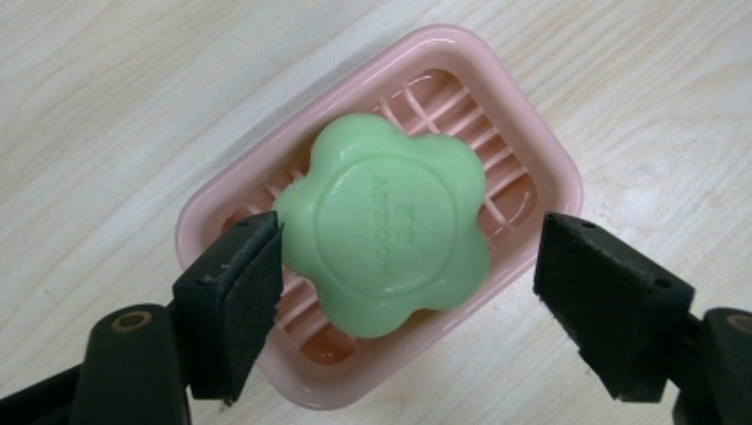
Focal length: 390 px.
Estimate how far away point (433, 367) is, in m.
0.157
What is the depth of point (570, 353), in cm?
16.0
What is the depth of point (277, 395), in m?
0.154
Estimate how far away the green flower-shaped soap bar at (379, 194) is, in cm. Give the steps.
True size: about 6.0 cm
Edge pixels: (364, 114), (404, 321)
Size in pixels = sqrt((404 - 364)^2 + (321 - 114)^2) = 211 px
Depth = focal length * true size / size in pixels = 390 * 6.0 / 211 = 11.1 cm
